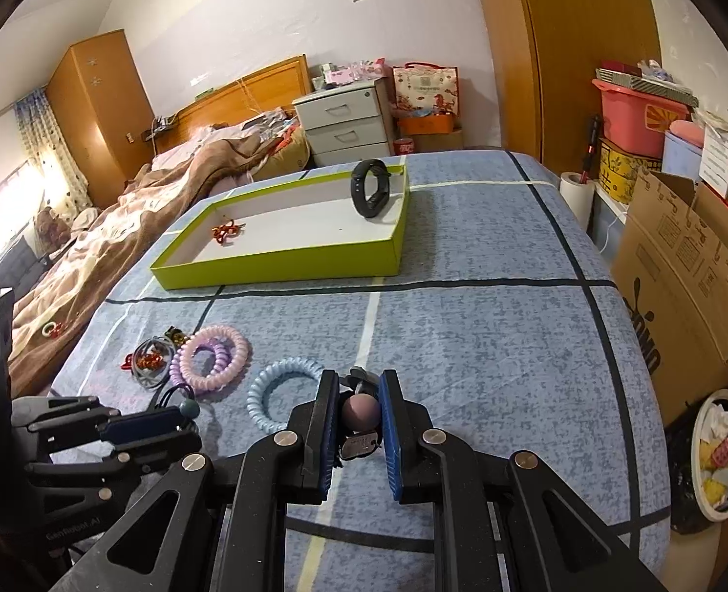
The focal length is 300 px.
**Question:** Is point column 417, row 54 nearer to the camera than point column 455, row 405, or the other way round?
**Answer:** point column 455, row 405

**Question:** Is point column 569, row 439 nearer to the camera than point column 484, row 75, or the other way round?
**Answer:** point column 569, row 439

**Question:** Is point column 557, row 382 nearer to the camera than point column 355, row 360, or the other way round?
**Answer:** point column 557, row 382

**Question:** Judging from the image, how far is point column 557, row 382 from point column 355, row 360 in millimeters? A rough figure will do. Number only.
**Answer:** 120

**Question:** Estimate the camera's range to point column 348, row 53. Measure in millimeters. A rough figure will do. Number only.
**Answer:** 1326

**Question:** Give the 3D distance separating point column 484, row 75 and point column 569, row 439. Measure in millimeters. A rough figure will do. Number only.
**Answer:** 1836

